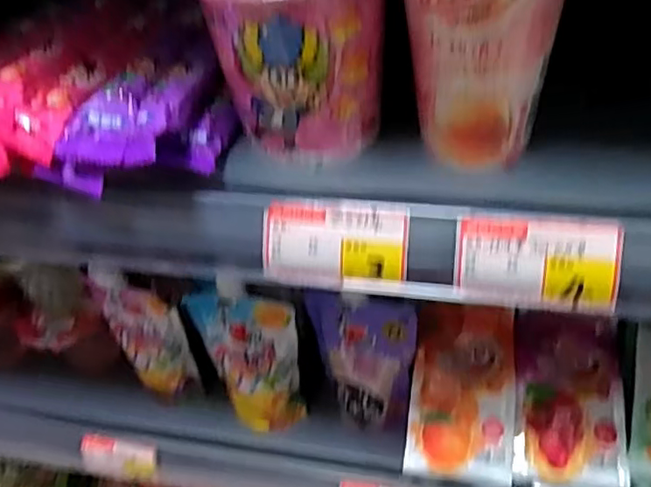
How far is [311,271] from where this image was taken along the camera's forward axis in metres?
0.303

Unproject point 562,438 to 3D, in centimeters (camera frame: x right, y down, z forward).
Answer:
(17.1, 14.1, 43.8)

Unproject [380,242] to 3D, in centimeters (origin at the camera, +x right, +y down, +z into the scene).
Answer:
(2.6, 0.0, 28.9)

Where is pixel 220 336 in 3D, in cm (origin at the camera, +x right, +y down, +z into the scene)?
(-8.0, 7.0, 46.9)

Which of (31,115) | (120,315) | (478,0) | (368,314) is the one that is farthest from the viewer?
(120,315)

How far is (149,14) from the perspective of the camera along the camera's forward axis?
367 mm

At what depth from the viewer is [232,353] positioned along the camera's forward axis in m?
0.469

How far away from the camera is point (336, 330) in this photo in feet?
1.475

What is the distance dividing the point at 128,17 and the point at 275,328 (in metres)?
0.232

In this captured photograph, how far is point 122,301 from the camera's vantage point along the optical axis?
0.486m

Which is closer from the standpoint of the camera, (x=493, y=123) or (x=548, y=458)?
(x=493, y=123)

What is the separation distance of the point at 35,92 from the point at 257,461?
34.9 centimetres

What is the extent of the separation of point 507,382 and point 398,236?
22.2 cm

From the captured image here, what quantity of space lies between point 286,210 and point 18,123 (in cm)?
13.2

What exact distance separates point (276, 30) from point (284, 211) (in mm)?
87

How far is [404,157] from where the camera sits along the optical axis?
31.9cm

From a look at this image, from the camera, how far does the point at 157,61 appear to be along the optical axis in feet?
1.040

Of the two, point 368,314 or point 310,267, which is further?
point 368,314

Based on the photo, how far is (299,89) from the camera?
0.895ft

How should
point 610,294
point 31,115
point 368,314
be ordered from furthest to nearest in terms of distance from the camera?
point 368,314, point 31,115, point 610,294

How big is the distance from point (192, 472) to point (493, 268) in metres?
0.367

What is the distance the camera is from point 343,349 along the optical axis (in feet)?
1.481

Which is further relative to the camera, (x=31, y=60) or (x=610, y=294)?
(x=31, y=60)
